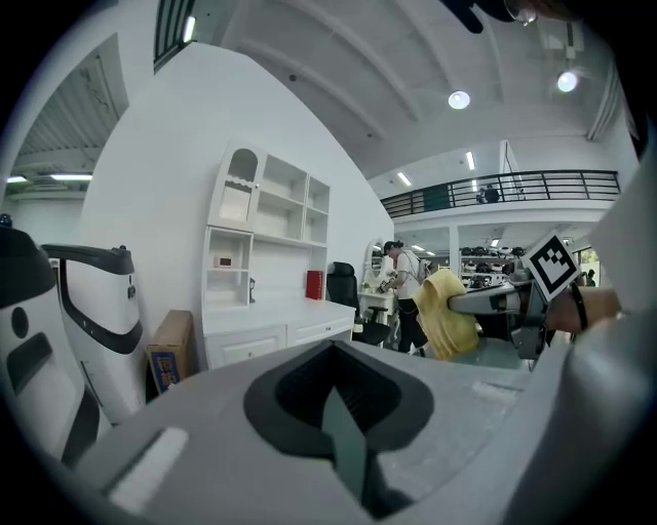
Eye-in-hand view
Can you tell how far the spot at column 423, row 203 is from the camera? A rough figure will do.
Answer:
Approximately 3.98 m.
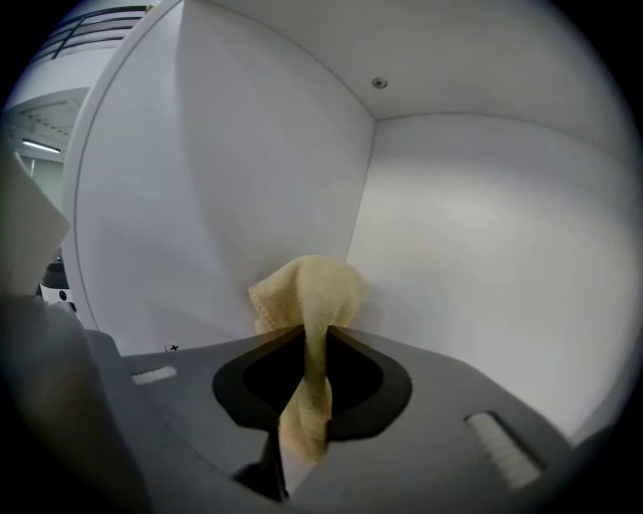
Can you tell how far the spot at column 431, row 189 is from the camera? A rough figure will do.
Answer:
Approximately 0.12 m.
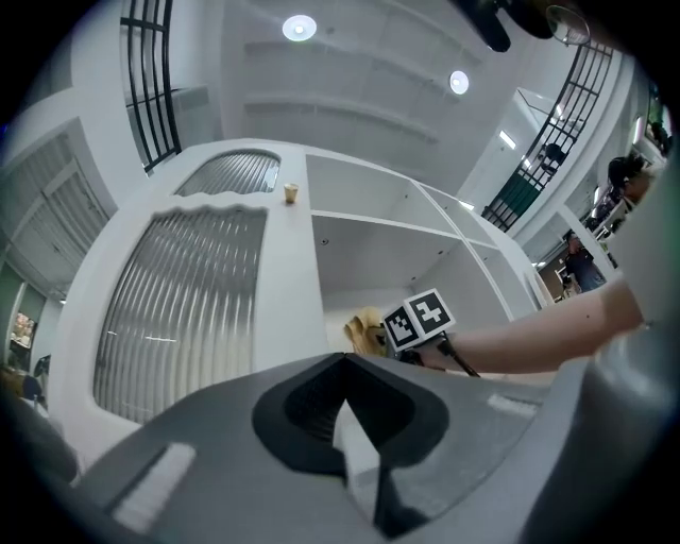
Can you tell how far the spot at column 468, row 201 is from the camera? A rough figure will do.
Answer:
Approximately 3.28 m.
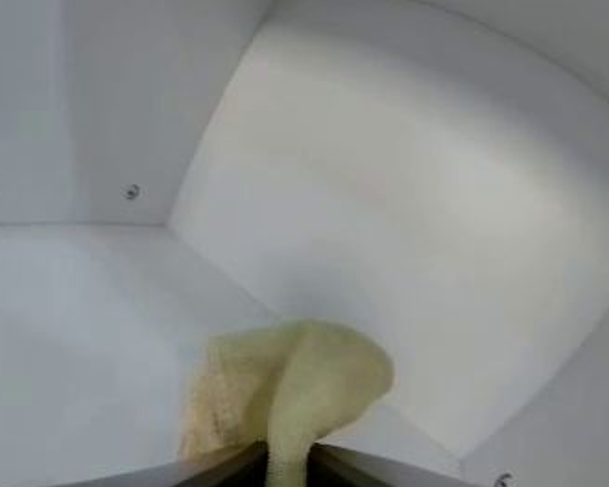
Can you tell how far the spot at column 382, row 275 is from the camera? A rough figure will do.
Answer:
Approximately 0.21 m.
